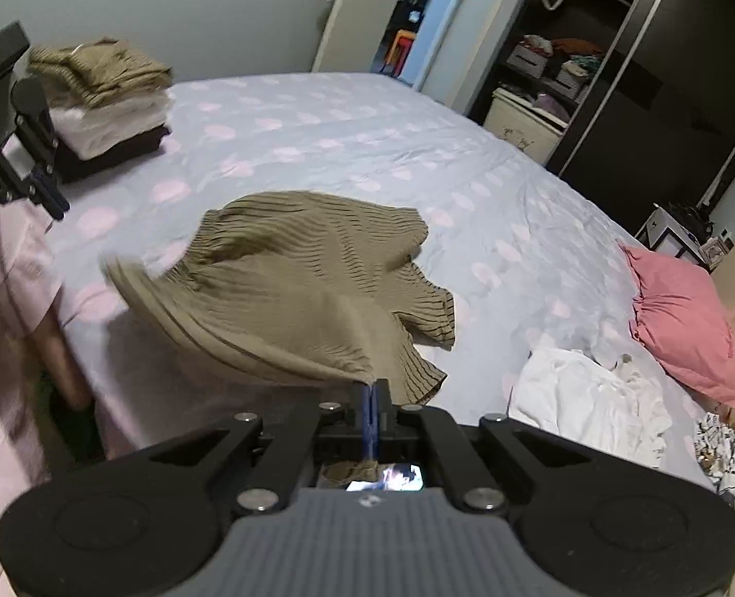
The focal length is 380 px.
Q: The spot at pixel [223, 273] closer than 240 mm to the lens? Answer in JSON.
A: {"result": false}
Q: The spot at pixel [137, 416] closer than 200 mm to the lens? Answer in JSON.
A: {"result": false}
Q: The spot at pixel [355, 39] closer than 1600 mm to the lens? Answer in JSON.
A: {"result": false}
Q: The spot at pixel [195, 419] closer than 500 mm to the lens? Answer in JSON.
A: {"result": true}
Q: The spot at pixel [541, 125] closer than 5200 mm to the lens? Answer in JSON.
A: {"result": true}
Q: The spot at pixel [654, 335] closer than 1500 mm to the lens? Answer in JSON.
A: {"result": true}
